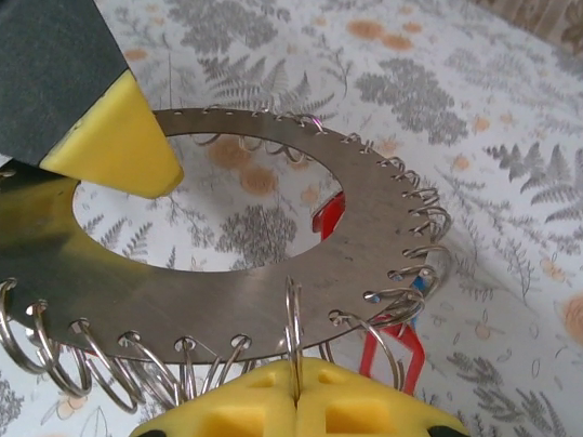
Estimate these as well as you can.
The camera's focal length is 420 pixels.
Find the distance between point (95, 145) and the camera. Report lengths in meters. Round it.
0.12 m

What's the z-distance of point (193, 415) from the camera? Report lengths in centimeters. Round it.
7 cm

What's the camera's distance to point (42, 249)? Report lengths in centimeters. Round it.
12 cm

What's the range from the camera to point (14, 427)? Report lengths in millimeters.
226 mm

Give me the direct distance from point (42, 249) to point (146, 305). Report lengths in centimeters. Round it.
4 cm

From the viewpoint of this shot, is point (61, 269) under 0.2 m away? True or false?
True

